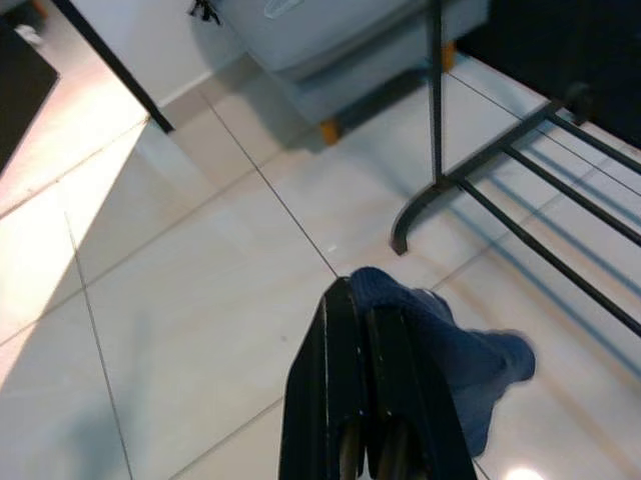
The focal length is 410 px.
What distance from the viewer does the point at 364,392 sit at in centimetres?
7.0

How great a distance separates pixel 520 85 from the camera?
971mm

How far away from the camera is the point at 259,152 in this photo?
1112mm

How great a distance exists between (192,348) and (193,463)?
0.219 meters

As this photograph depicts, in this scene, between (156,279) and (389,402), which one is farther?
(156,279)

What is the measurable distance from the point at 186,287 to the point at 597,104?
1.002 m

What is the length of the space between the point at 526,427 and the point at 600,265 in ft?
1.017

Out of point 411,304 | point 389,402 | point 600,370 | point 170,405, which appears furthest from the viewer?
point 170,405

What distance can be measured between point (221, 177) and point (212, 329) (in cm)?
43.1

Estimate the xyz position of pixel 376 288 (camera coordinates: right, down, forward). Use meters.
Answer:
(0.013, 0.012, 0.092)

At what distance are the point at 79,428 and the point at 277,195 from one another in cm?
67.0

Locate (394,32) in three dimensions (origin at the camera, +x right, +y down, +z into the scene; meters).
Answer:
(0.147, -0.409, 0.811)

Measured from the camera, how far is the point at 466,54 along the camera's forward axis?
1.084 meters

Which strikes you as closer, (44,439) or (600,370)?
(600,370)

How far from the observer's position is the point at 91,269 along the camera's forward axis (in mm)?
1069

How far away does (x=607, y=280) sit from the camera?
2.247 feet

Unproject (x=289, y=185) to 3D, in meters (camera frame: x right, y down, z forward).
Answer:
(-0.077, -0.126, 1.014)

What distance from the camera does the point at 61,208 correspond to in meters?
1.239

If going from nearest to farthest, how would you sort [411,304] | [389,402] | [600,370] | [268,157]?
[389,402] → [411,304] → [600,370] → [268,157]

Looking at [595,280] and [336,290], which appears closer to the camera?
[336,290]

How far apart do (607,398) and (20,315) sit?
1.297m

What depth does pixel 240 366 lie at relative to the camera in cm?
81.4

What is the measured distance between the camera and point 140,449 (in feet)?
2.624
